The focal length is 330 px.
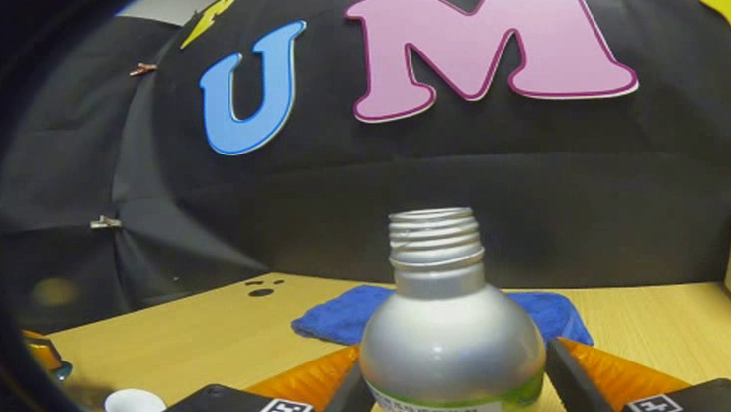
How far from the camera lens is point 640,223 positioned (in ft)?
1.022

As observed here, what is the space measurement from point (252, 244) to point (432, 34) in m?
0.575

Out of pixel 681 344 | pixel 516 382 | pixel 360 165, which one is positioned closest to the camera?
pixel 516 382

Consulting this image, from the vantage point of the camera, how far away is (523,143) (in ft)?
1.228

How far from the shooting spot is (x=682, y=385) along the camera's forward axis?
52 mm

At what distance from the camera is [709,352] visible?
127mm

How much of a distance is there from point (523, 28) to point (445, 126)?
0.192 m

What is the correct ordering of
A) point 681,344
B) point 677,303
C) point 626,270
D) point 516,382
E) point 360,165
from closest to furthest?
point 516,382 < point 681,344 < point 677,303 < point 626,270 < point 360,165

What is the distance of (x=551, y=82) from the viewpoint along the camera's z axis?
335 millimetres

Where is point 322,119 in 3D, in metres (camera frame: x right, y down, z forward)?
(-0.075, -0.161, 0.518)

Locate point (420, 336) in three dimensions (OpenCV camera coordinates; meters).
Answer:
(0.016, 0.045, 0.092)

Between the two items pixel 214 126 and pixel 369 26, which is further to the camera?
pixel 214 126

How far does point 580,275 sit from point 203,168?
80.9 cm

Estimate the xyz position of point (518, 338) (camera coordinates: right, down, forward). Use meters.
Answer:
(0.047, 0.047, 0.087)

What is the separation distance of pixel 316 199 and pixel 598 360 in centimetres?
51.7

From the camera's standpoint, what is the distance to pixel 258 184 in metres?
0.633

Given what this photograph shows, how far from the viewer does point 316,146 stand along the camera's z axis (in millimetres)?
538

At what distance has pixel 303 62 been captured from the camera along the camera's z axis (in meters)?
0.515

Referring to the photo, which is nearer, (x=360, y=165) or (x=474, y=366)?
(x=474, y=366)

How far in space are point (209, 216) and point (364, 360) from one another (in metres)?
0.770

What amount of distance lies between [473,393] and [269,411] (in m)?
0.063

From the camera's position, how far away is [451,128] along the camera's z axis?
41.9 cm

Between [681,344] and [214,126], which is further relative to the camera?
[214,126]
